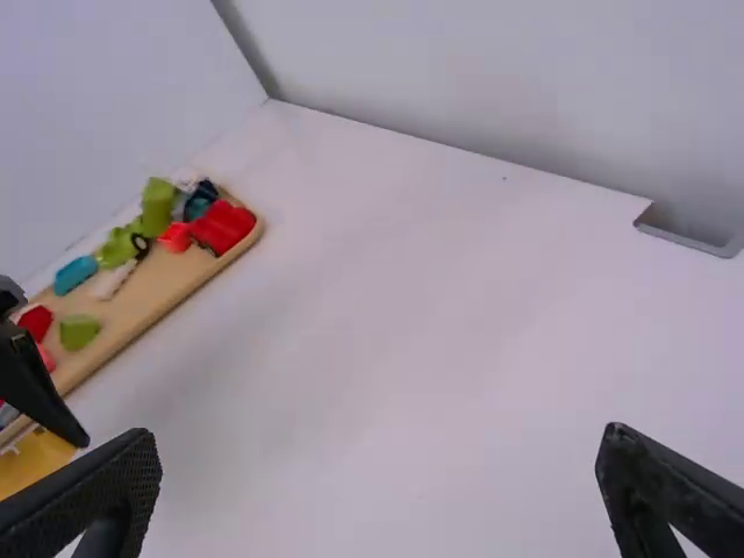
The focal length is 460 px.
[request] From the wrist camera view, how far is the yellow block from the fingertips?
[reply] Approx. 221 mm
